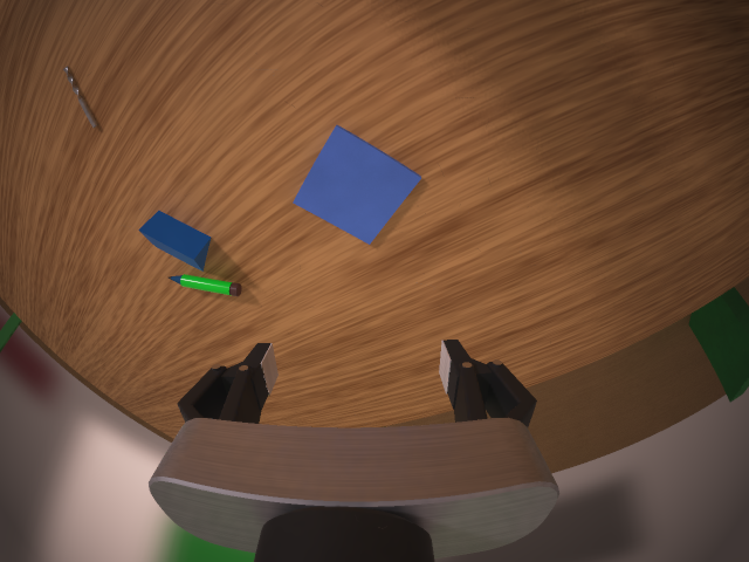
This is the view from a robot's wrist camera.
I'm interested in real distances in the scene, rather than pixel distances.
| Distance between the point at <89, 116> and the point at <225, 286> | 21.7cm |
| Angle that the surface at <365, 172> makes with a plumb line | 90 degrees |
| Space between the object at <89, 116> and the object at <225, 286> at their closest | 17.4cm |
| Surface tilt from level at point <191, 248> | 89 degrees |
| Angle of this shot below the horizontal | 49 degrees |
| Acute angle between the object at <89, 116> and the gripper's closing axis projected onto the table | 69 degrees |
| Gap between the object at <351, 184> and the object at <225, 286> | 11.1cm |
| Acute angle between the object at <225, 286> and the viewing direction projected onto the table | 86 degrees |
